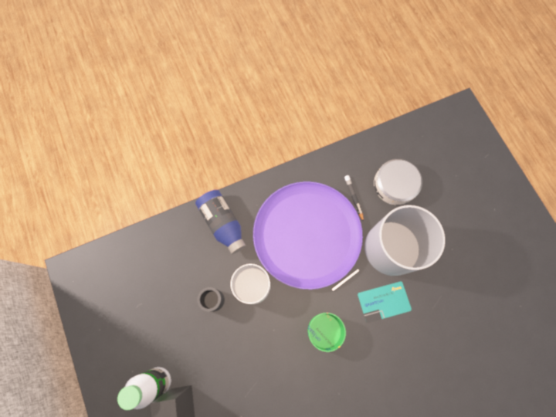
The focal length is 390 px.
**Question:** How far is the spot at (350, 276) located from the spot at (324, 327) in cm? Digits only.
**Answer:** 10.3

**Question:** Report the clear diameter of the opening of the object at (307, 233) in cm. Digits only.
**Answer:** 19.9

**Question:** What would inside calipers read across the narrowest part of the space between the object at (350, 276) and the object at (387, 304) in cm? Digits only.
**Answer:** 3.0

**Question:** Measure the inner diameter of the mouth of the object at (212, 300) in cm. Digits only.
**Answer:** 3.1

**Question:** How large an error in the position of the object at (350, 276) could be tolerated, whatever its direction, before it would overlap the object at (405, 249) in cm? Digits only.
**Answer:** 2.7

